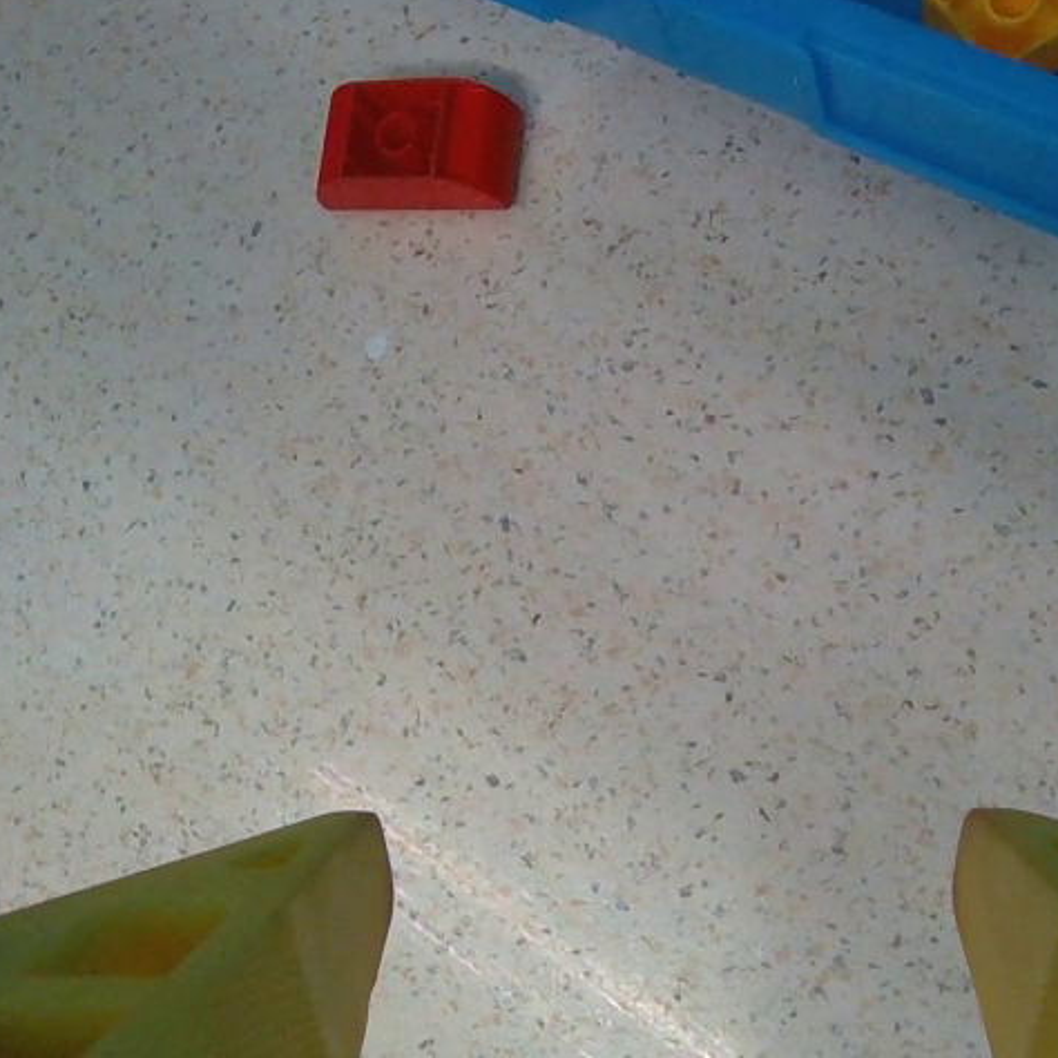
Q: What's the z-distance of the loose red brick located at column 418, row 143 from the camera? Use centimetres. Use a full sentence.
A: The camera is separated from the loose red brick located at column 418, row 143 by 25.3 cm.
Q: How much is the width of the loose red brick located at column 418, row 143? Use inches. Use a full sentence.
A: The estimated width of the loose red brick located at column 418, row 143 is 1.4 in.
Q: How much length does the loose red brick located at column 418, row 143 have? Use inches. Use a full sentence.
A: End to end, the loose red brick located at column 418, row 143 spans about 2.3 in.
